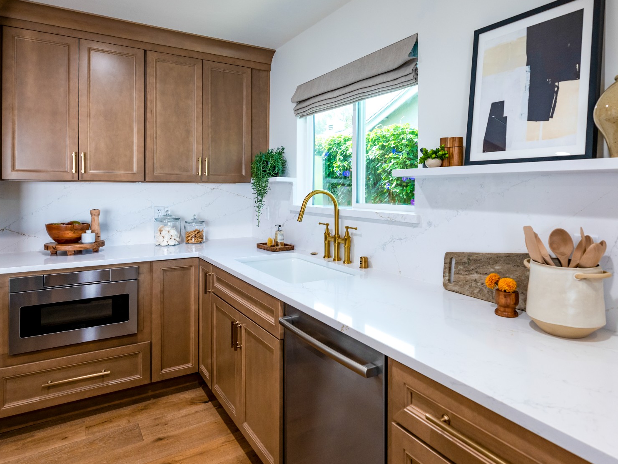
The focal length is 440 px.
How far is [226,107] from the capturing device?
11.0ft

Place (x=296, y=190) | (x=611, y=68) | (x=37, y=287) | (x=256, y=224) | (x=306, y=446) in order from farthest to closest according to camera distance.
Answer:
1. (x=256, y=224)
2. (x=296, y=190)
3. (x=37, y=287)
4. (x=306, y=446)
5. (x=611, y=68)

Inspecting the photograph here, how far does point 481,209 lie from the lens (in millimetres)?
1741

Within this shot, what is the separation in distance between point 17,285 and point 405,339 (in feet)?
7.31

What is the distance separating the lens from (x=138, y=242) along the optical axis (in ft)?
11.1

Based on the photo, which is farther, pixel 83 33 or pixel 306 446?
pixel 83 33

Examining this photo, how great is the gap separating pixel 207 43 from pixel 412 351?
9.38 ft

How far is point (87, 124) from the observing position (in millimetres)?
2907

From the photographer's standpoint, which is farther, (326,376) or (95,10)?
(95,10)

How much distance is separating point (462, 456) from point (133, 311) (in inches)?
90.3

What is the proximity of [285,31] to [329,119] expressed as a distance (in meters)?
0.68

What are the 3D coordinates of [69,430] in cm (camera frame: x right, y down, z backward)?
(-137, 114, -253)

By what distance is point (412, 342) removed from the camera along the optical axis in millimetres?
1190

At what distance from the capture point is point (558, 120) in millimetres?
1411

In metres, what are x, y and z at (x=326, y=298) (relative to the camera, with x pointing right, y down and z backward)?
(0.07, 0.26, -1.68)

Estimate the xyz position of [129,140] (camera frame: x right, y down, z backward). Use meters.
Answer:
(-1.21, -0.62, -3.03)

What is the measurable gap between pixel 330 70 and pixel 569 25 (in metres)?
1.54

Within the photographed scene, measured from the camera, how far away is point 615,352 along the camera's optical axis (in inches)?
44.4

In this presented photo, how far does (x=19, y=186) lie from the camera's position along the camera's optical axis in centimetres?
298

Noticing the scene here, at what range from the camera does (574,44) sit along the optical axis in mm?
1374

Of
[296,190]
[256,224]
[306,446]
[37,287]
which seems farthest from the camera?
[256,224]

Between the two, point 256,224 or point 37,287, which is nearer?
point 37,287

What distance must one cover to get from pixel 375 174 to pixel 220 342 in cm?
132
